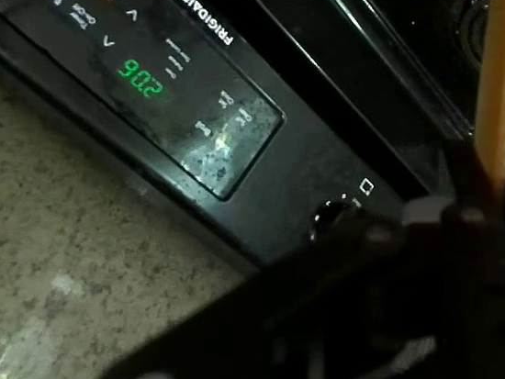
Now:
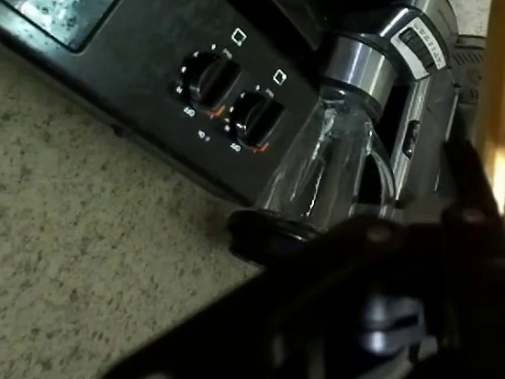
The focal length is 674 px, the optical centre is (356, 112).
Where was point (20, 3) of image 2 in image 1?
[181, 156]
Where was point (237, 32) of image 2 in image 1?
[365, 182]
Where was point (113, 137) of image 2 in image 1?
hidden
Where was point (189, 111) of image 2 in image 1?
hidden
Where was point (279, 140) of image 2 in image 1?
hidden
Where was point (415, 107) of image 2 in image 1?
out of view
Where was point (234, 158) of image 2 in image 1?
hidden
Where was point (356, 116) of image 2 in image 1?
hidden
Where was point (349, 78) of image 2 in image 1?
hidden
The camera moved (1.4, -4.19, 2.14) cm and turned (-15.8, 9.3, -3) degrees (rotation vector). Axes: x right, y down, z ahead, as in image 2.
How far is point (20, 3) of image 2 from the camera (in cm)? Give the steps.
Same point in image 1: (181, 156)
Lens distortion: small
With the camera's turn undone = (181, 156) rotated by (15.8, -9.3, 3) degrees = (55, -49)
Shift in y = -49 - 3 = -52 px
Pixels from centre = -49 - 112 = -161 px
Depth = (focal length * move down - pixels from centre * move ahead) / shift = (674 * (-4.19) - (-161) * 2.14) / (-52) = (-2824.06 - (-344.54)) / (-52) = -2479.52 / (-52) = 47.7 cm
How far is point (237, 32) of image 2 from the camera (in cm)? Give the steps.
Same point in image 1: (365, 182)
Lens distortion: small
With the camera's turn undone = (365, 182) rotated by (15.8, -9.3, 3) degrees = (255, -8)
Shift in y = -8 - 32 = -40 px
Pixels from centre = -8 - 112 = -120 px
Depth = (focal length * move down - pixels from centre * move ahead) / shift = (674 * (-4.19) - (-120) * 2.14) / (-40) = (-2824.06 - (-256.8)) / (-40) = -2567.26 / (-40) = 64.2 cm
